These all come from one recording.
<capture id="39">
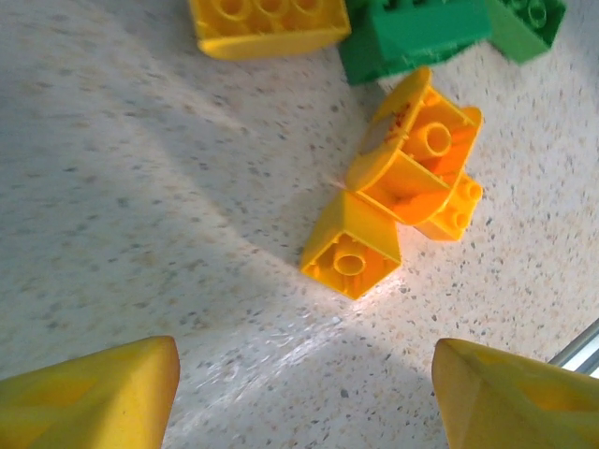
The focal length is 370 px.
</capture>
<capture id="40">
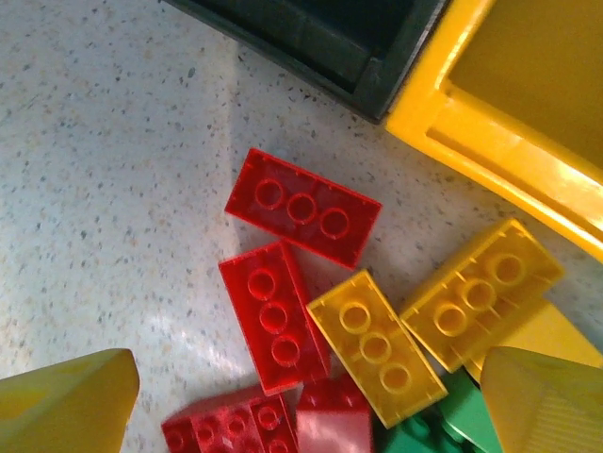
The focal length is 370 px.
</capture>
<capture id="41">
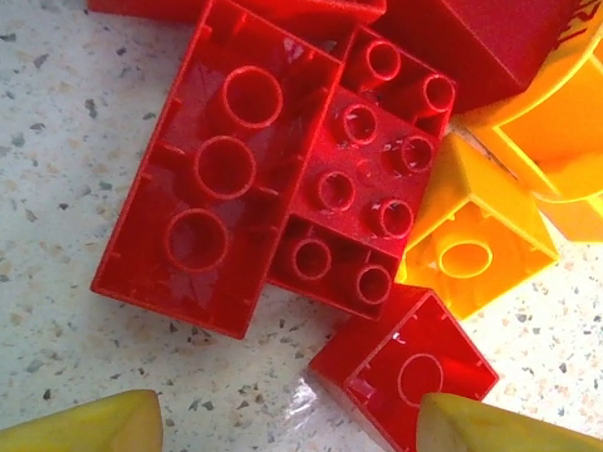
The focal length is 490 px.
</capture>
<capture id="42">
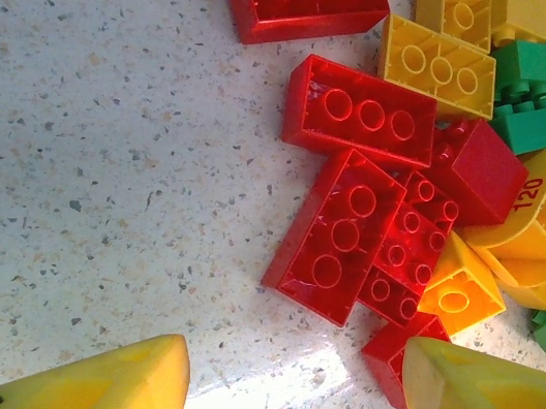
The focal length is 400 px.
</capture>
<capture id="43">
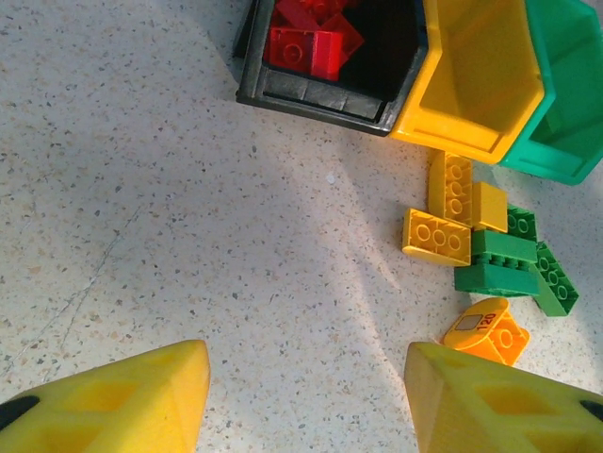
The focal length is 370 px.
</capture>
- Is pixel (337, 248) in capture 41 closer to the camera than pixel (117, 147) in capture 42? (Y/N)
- Y
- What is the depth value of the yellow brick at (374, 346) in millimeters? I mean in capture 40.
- 164mm
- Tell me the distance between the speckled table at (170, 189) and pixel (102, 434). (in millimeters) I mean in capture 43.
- 196mm
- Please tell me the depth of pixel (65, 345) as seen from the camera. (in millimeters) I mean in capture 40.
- 205mm
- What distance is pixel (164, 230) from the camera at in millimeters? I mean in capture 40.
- 195mm
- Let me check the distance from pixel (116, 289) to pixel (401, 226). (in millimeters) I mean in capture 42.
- 114mm
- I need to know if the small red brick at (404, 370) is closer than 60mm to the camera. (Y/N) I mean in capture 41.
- N
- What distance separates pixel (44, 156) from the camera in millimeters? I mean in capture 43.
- 210mm
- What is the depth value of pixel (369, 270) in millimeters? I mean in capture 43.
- 282mm
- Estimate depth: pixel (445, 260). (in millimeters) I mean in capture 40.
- 177mm
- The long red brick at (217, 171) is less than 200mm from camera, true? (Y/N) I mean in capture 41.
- Y
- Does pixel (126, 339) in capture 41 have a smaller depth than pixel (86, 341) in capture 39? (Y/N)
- Y
